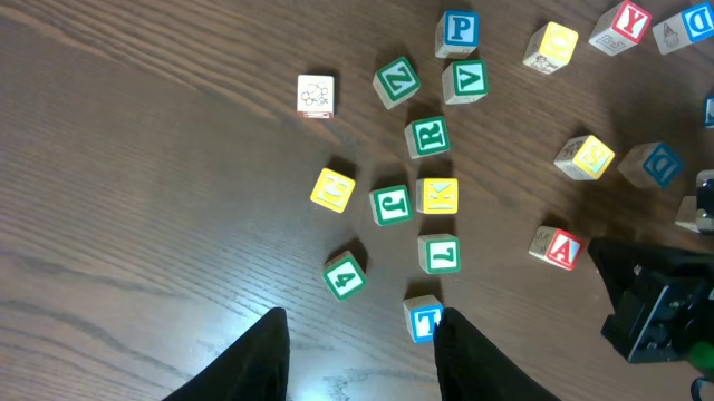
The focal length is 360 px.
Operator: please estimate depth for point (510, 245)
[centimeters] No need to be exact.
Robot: 35 cm.
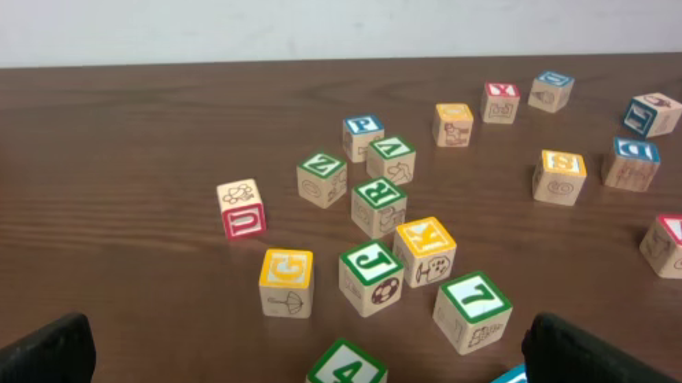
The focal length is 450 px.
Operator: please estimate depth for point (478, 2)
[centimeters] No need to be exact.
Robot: 56 cm.
